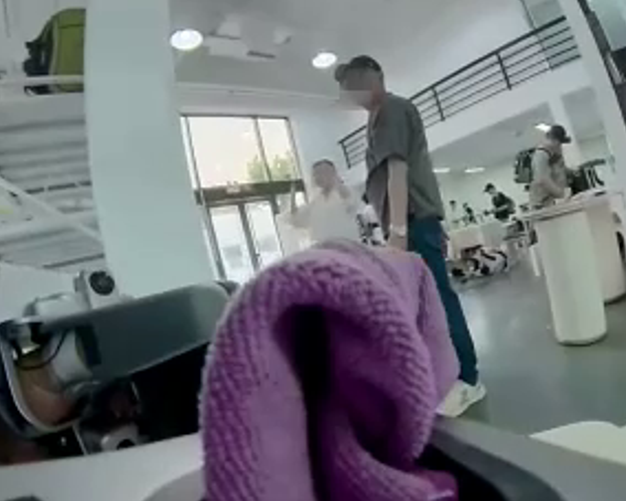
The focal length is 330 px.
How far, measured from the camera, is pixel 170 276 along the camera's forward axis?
0.849 meters

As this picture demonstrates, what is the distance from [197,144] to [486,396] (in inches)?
274.73

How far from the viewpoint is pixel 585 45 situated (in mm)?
1227

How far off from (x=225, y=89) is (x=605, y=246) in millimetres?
6920

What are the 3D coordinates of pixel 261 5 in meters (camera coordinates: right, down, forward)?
(-1.026, -4.220, 5.094)

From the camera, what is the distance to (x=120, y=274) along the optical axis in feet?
2.683

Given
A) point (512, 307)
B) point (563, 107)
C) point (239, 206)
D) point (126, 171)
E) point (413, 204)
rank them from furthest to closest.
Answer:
point (239, 206), point (563, 107), point (512, 307), point (413, 204), point (126, 171)

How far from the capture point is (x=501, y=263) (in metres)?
3.810

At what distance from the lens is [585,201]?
51.92 inches

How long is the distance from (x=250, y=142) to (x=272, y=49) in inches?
82.37

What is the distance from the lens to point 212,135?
6.996 meters

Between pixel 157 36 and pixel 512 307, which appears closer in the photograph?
pixel 157 36

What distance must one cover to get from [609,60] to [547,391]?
167.2 cm

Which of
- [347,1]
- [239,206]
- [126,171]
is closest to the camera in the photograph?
[126,171]

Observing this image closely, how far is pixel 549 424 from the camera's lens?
37.71 inches

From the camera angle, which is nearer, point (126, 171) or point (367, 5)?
point (126, 171)

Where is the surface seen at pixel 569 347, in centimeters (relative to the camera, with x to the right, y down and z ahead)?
(133.7, 52.5, 140.1)

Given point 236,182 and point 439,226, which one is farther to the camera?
point 236,182

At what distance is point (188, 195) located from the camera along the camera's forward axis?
2.901 ft

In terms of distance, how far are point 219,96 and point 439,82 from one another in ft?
14.681

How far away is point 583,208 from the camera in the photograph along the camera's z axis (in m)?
1.334

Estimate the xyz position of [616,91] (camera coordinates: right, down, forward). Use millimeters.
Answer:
(1478, -816, 1153)

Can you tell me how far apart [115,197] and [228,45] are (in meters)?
5.986
